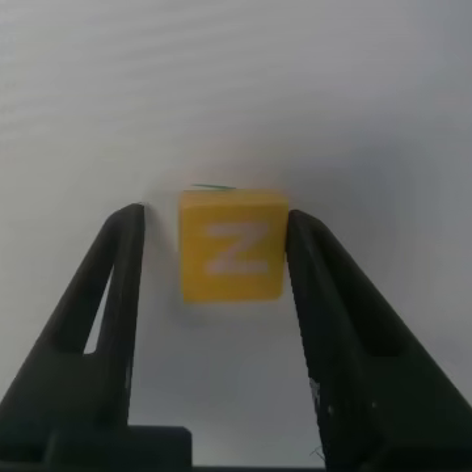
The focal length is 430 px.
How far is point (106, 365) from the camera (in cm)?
8.7
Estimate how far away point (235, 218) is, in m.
0.132
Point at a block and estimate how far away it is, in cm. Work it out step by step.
Position in the image: (234, 220)
Endpoints: (180, 246), (283, 246)
Apparent size = 283 - 180 = 103 px
True size ≈ 3.3 cm
Depth = focal length × true size / apparent size = 430 × 3.3 / 103 = 13.8 cm
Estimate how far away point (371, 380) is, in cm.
8.2
